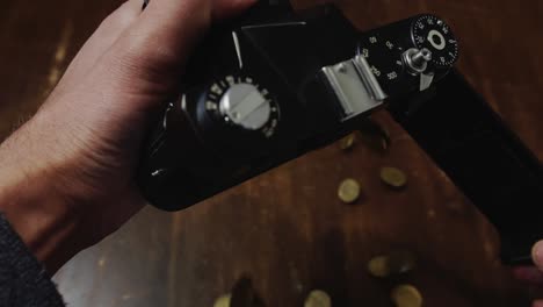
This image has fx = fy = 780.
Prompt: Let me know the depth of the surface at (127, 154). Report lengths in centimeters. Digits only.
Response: 37.3

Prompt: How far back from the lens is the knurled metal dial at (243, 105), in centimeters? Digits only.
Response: 28.1

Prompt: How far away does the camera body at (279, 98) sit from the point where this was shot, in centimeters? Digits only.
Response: 29.9

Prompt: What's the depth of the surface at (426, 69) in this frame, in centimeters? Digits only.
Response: 33.8

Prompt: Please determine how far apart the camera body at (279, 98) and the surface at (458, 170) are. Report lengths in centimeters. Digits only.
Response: 14.8

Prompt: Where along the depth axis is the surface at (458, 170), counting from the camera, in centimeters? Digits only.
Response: 40.8

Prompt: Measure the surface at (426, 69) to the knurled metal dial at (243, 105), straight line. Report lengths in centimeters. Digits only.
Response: 9.8

